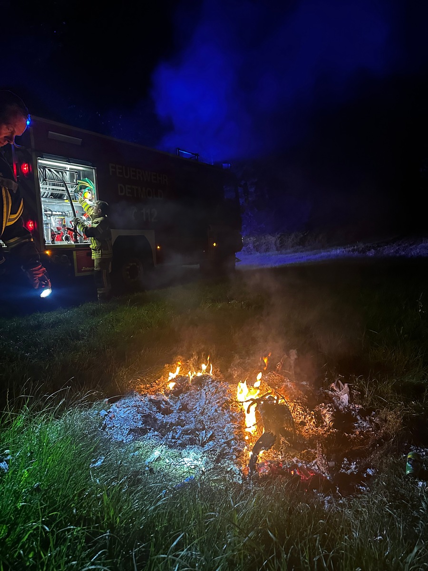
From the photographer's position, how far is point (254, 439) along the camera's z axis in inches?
105

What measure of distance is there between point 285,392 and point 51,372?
235cm

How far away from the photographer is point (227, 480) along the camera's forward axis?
2168mm

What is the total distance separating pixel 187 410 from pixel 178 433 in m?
0.33

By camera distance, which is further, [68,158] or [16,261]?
[68,158]

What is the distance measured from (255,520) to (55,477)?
1.06m

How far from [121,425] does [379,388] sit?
7.87 ft

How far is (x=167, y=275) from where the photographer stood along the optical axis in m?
9.93

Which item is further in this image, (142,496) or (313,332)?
(313,332)

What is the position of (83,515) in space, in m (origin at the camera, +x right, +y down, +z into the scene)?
(-0.61, 1.07, 1.54)

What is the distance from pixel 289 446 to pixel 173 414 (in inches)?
42.4

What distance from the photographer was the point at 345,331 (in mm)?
4328

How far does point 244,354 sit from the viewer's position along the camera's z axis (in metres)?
3.86

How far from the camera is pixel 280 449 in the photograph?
2566 millimetres

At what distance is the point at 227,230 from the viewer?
38.8 feet

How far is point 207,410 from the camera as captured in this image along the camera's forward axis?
3.00 m

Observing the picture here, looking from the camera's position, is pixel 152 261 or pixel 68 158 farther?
pixel 152 261

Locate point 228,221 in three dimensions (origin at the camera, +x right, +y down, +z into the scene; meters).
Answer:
(0.52, -2.30, 11.85)

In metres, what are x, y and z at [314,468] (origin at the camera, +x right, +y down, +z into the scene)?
(0.73, 1.33, 2.38)

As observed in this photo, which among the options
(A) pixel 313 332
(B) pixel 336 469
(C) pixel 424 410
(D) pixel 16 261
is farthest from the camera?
(D) pixel 16 261

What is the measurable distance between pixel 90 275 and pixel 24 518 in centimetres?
626

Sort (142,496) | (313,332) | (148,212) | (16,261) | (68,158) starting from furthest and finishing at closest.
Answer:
(148,212), (68,158), (16,261), (313,332), (142,496)

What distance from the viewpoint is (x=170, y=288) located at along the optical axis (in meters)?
8.41
